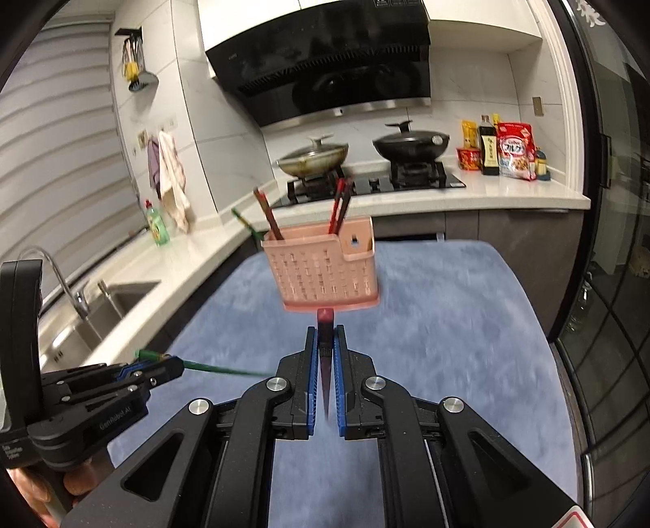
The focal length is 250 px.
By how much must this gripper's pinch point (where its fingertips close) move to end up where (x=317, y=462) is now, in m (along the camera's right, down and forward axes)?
(-0.012, 0.179, 0.099)

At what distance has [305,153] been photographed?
0.930 m

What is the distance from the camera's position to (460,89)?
0.882 metres

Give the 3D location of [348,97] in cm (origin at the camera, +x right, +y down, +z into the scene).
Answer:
(10.2, -82.8, 97.9)

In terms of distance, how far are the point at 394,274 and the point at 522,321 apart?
278mm

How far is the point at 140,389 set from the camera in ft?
0.348

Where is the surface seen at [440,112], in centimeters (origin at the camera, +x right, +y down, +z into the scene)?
(57.5, -80.9, 98.4)

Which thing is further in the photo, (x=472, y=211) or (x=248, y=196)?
(x=248, y=196)

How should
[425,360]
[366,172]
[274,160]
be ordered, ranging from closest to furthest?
[425,360]
[366,172]
[274,160]

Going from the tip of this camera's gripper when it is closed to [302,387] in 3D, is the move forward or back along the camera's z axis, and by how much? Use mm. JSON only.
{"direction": "back", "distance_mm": 52}

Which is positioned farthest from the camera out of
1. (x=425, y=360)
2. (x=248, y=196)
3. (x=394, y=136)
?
(x=248, y=196)

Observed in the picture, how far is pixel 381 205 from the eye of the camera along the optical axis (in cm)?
75.3

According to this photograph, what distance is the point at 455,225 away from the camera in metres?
0.739

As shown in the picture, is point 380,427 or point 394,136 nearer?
point 380,427

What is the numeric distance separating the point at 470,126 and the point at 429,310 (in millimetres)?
1105

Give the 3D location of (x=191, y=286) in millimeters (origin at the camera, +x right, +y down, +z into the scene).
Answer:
(-356, 37, 594)

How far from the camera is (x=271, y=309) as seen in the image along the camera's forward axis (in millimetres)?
495

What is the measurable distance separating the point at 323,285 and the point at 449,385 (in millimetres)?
259

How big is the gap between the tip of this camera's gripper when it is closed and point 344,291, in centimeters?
30.9

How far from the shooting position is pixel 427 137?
0.749 meters

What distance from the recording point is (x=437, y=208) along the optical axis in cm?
71.3

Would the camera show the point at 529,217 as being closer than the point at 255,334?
No

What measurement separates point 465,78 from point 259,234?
1270mm

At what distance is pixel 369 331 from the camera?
1.287ft

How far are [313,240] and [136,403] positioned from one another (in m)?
0.325

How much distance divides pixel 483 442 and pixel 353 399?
42 millimetres

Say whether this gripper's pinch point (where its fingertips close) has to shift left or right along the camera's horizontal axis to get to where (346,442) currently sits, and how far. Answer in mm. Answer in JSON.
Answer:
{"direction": "right", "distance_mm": 22}
